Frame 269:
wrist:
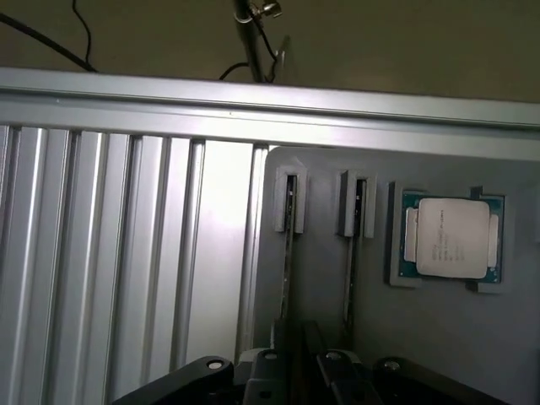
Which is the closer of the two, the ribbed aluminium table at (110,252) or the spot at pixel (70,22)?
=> The ribbed aluminium table at (110,252) is closer to the camera.
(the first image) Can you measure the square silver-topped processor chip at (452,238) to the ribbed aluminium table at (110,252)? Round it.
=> 0.20 meters
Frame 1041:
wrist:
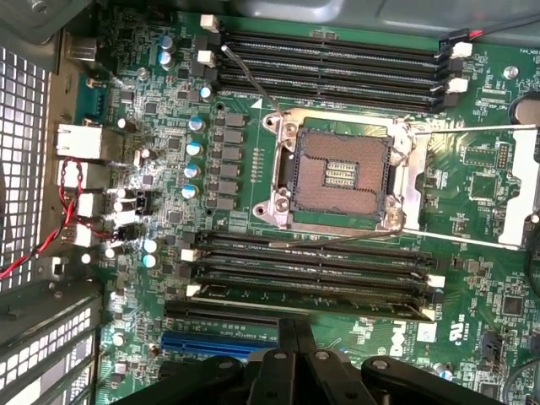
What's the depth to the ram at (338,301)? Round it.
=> Looks like 0.20 meters.
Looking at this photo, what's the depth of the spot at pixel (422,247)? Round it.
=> Its depth is about 0.21 meters.
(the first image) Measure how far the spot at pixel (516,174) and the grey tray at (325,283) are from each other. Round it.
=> It's about 0.13 meters.
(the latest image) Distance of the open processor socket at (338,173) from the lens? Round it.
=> The camera is 0.21 meters from the open processor socket at (338,173).
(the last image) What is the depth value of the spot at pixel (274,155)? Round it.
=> It's roughly 0.21 meters from the lens.
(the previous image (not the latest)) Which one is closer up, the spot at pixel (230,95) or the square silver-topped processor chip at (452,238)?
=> Pretty sure it's the square silver-topped processor chip at (452,238).
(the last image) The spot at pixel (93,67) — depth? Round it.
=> 0.20 meters, roughly.
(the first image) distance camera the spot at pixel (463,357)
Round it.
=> About 0.18 meters.
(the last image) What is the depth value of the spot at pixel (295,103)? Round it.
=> 0.21 meters or so.
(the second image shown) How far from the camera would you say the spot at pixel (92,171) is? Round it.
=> 0.19 meters, roughly.
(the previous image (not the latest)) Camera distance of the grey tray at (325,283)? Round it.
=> Roughly 0.19 meters.
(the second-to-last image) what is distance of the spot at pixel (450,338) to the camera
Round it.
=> Approximately 0.18 meters.
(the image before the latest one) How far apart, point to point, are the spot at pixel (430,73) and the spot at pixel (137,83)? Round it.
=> Looks like 1.04 meters.
